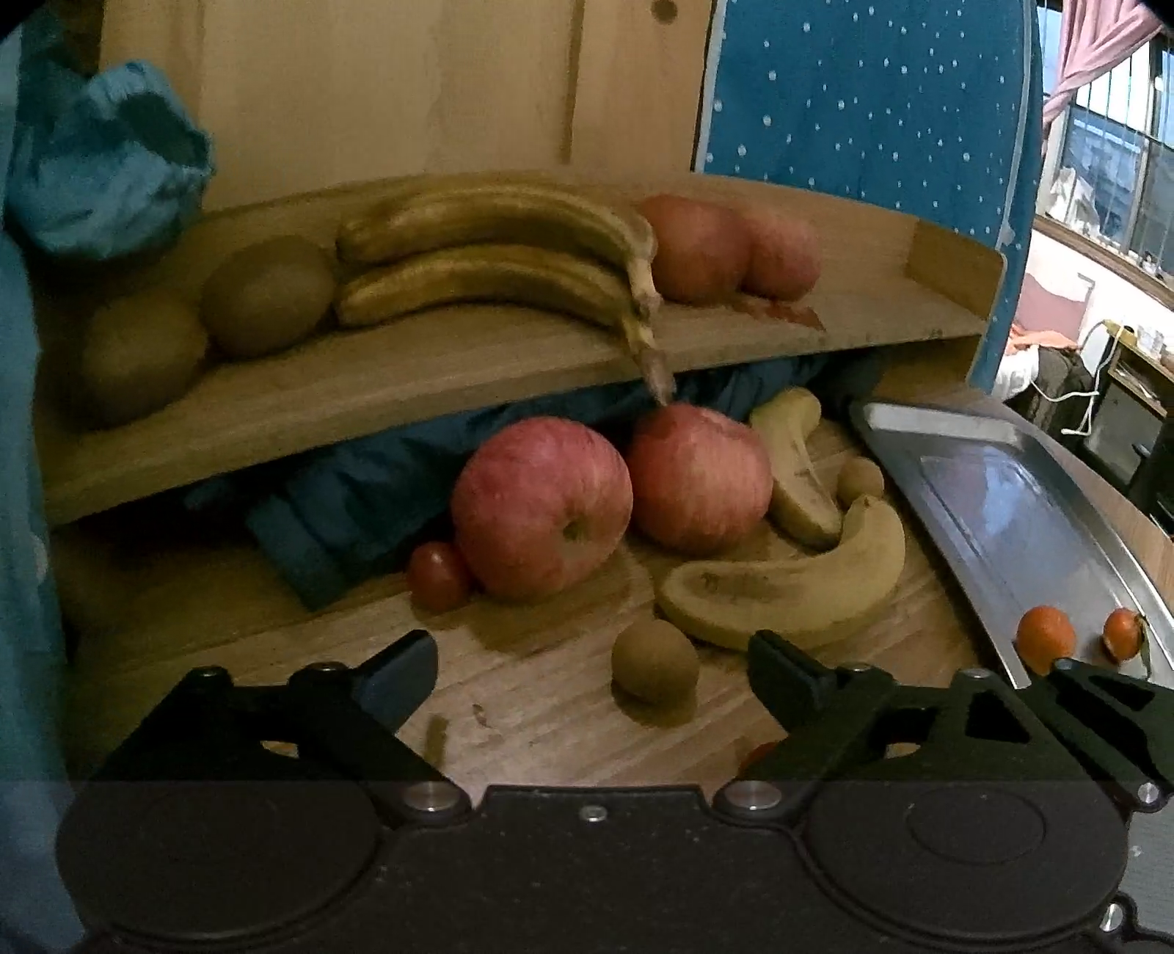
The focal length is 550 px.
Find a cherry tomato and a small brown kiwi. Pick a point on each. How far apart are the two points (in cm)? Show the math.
Cherry tomato: pixel (438, 571), depth ≈ 19.1 cm
Small brown kiwi: pixel (266, 296), depth ≈ 18.6 cm
Offset across the image ≈ 13.5 cm
Depth offset = 19.1 − 18.6 = 0.5 cm
Distance = √(offset across the image² + depth offset²) = √(13.5² + 0.5²) = 13.5 cm
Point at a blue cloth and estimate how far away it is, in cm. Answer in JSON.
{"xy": [894, 104], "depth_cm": 33.4}
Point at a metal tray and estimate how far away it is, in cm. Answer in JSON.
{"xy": [1012, 525], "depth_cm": 27.4}
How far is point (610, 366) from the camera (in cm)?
22.9
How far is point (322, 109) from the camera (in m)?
0.199
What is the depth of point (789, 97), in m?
0.305
